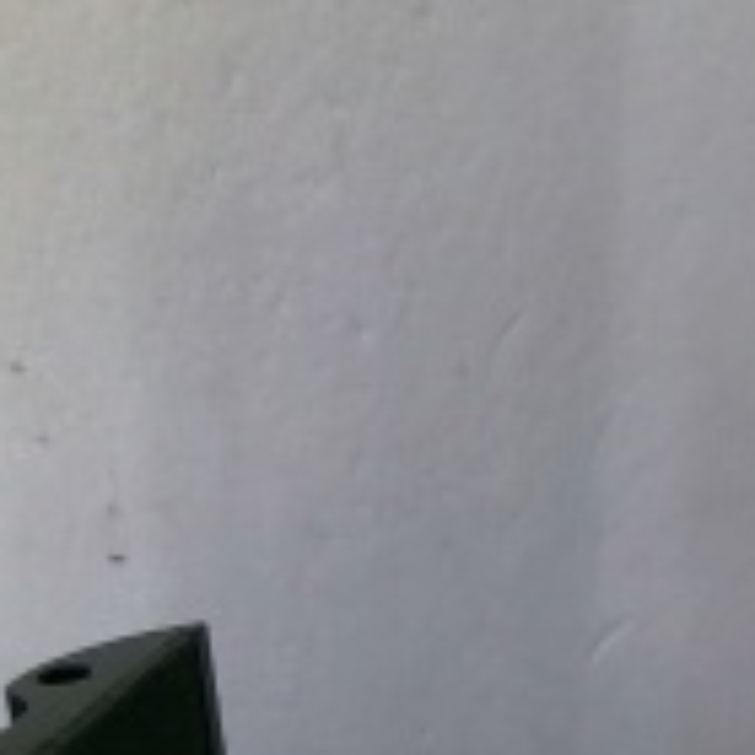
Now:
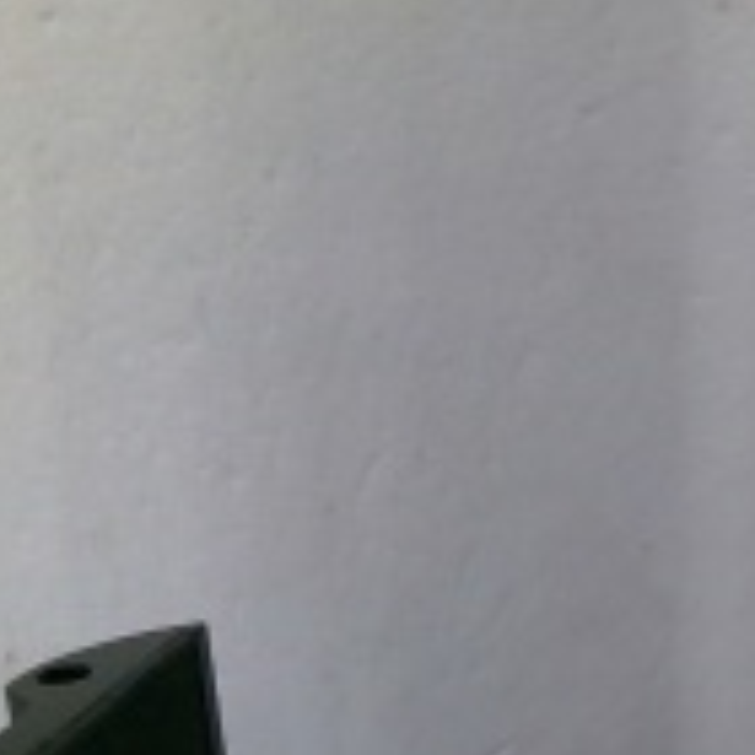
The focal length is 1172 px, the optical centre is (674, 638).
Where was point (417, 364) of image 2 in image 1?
[565, 223]
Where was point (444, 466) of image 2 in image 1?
[586, 332]
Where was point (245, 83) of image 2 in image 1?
out of view
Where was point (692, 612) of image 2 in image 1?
out of view
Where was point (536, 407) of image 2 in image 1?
[686, 276]
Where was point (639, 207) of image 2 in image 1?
out of view
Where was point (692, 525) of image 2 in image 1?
out of view
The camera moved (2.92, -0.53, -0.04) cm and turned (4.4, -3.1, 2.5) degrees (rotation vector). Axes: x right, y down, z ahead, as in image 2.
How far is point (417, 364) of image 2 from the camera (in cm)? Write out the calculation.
In image 1: (565, 223)
Lens distortion: small
With the camera's turn undone = (565, 223) rotated by (-4.4, 3.1, -2.5) degrees = (615, 327)
Shift in x = 615 - 417 = 198 px
Pixels from centre = 615 - 674 = -59 px
Depth = (focal length * move right - pixels from centre * move ahead) / shift = (1172 * 2.92 - (-59) * (-0.04)) / 198 = (3422.24 - 2.36) / 198 = 3419.88 / 198 = 17.3 cm
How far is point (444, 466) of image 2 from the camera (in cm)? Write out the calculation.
In image 1: (586, 332)
Lens distortion: small
With the camera's turn undone = (586, 332) rotated by (-4.4, 3.1, -2.5) degrees = (639, 430)
Shift in x = 639 - 444 = 195 px
Pixels from centre = 639 - 674 = -35 px
Depth = (focal length * move right - pixels from centre * move ahead) / shift = (1172 * 2.92 - (-35) * (-0.04)) / 195 = (3422.24 - 1.4) / 195 = 3420.84 / 195 = 17.5 cm
